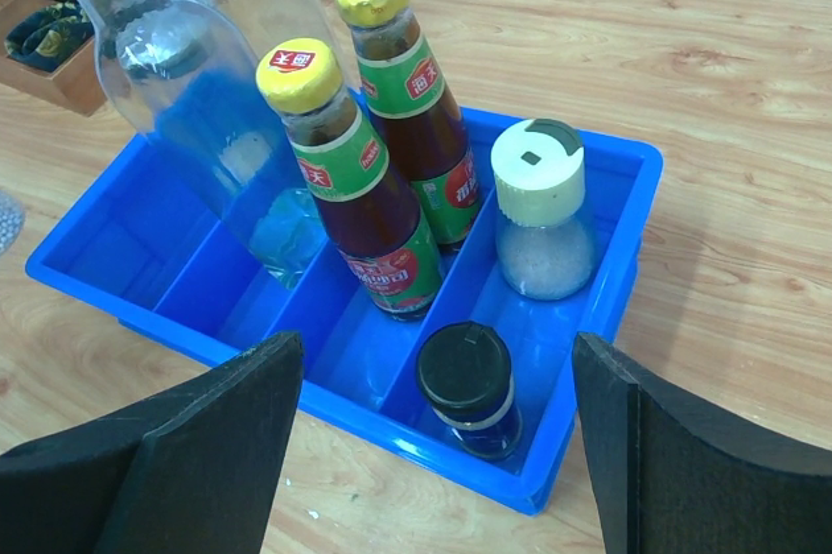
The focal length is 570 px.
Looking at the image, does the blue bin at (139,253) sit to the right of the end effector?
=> no
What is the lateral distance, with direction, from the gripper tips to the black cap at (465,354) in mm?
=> right by 9
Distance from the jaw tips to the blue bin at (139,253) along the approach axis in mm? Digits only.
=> 195
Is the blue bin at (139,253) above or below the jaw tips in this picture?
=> above
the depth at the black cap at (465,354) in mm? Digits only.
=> 239
